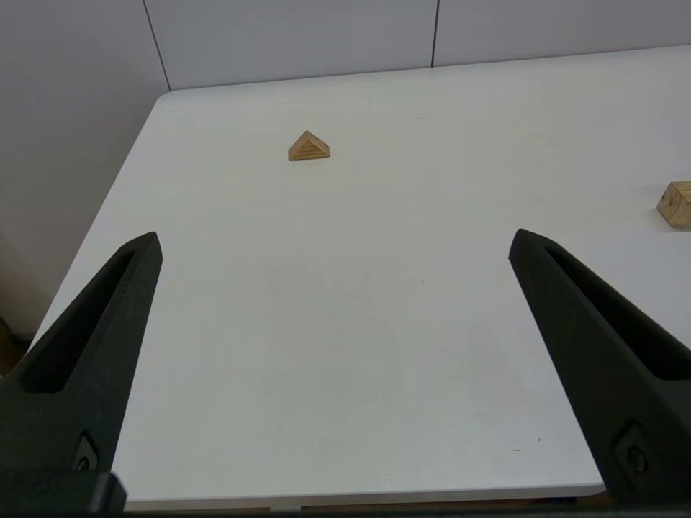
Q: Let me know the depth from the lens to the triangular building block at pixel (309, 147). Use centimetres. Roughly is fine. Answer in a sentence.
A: From the viewpoint of this photo, the triangular building block at pixel (309, 147) is 53 cm away.
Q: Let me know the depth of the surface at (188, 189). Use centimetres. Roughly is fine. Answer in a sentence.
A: The distance from the camera to the surface at (188, 189) is 50 cm.
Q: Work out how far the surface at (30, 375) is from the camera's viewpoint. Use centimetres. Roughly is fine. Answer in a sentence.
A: The range from the camera to the surface at (30, 375) is 7 cm.
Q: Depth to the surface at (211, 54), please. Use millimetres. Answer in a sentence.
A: The distance between the lens and the surface at (211, 54) is 667 mm.
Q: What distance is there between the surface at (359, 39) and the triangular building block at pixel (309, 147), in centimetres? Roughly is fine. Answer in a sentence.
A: The vector from the surface at (359, 39) to the triangular building block at pixel (309, 147) has a length of 24 cm.
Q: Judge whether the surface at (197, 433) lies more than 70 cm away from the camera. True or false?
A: false
